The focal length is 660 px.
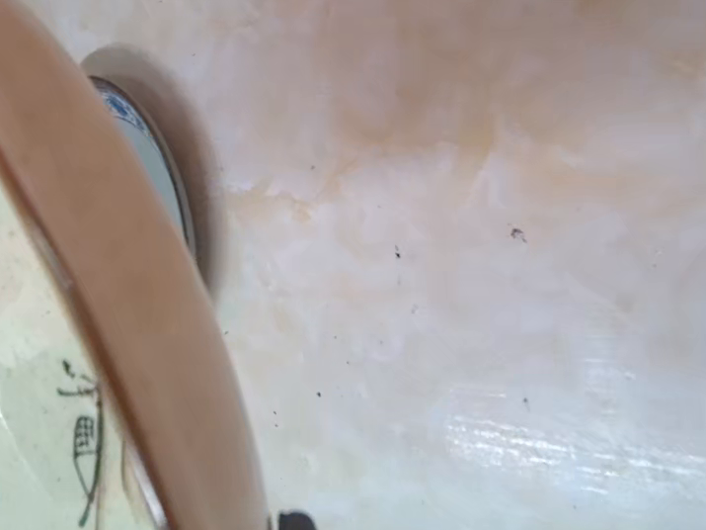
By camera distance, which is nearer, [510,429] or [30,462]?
[30,462]

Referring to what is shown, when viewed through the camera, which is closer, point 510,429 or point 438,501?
point 510,429

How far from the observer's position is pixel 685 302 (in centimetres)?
19.1

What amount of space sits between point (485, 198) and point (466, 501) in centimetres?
10.3

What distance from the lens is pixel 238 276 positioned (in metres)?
0.300

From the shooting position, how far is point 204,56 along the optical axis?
278 millimetres

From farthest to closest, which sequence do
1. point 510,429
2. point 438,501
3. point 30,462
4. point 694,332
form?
point 438,501 > point 510,429 > point 694,332 > point 30,462

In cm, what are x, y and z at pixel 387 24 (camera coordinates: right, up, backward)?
(1.1, 7.7, -22.0)

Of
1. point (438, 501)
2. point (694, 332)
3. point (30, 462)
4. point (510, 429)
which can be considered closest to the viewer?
point (30, 462)

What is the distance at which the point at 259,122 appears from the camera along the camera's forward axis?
268mm

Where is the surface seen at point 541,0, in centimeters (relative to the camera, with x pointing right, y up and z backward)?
(5.2, 7.1, -19.0)

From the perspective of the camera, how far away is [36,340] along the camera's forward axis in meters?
0.133

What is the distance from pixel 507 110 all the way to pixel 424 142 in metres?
0.031

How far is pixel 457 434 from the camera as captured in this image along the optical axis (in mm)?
248

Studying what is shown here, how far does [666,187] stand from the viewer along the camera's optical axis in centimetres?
18.6

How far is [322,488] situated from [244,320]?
0.074 meters

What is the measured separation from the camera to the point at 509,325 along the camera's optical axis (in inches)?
8.80

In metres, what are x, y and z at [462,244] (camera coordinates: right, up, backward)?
(0.034, 0.008, -0.226)

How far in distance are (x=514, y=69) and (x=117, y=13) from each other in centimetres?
21.1

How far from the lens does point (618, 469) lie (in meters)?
0.216

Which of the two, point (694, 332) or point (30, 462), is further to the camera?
point (694, 332)

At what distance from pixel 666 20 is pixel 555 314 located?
8.3 cm
